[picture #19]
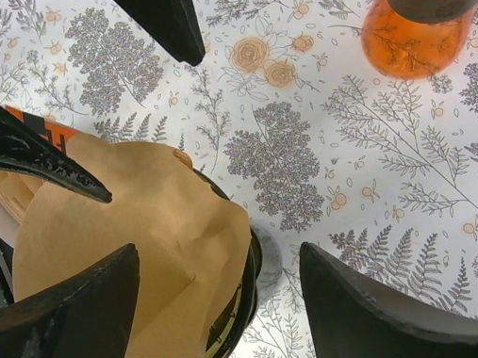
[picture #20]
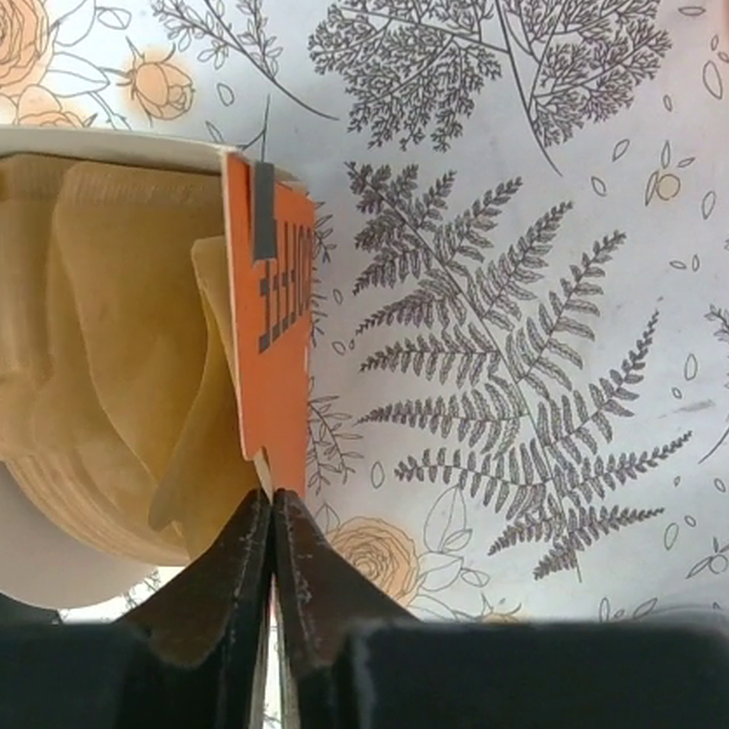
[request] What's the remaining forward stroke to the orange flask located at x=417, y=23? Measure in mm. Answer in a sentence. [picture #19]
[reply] The forward offset of the orange flask located at x=417, y=23 from the gripper's fingertips along the gripper's axis is 203 millimeters.
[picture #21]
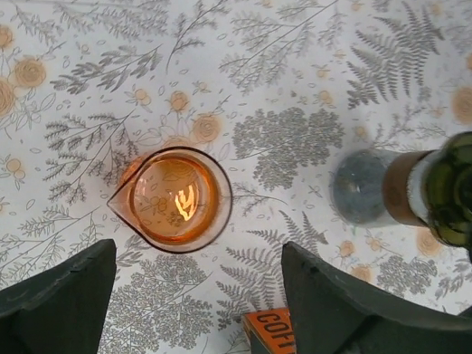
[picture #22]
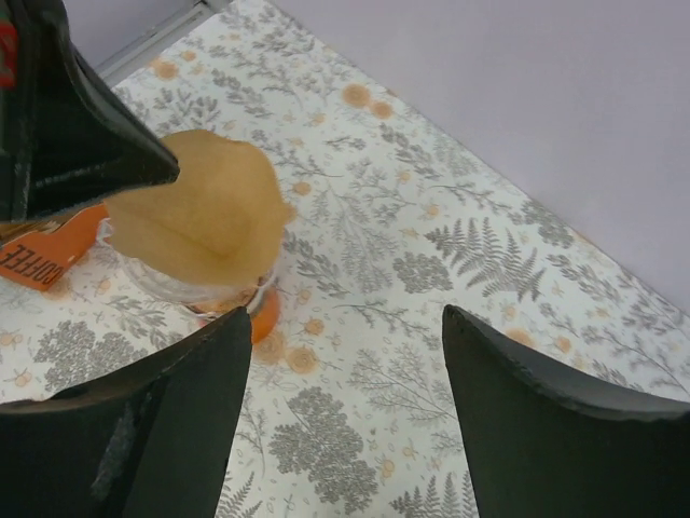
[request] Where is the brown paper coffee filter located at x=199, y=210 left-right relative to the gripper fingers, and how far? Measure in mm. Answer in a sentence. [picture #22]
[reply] To line the gripper up with the brown paper coffee filter located at x=199, y=210, it needs to move 98 millimeters to the left.
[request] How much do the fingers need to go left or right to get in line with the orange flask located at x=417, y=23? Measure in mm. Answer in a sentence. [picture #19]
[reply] With respect to the gripper tips, the lateral displacement of the orange flask located at x=417, y=23 is 151 millimeters to the right.
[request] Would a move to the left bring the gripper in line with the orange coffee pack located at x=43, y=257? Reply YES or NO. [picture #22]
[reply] YES
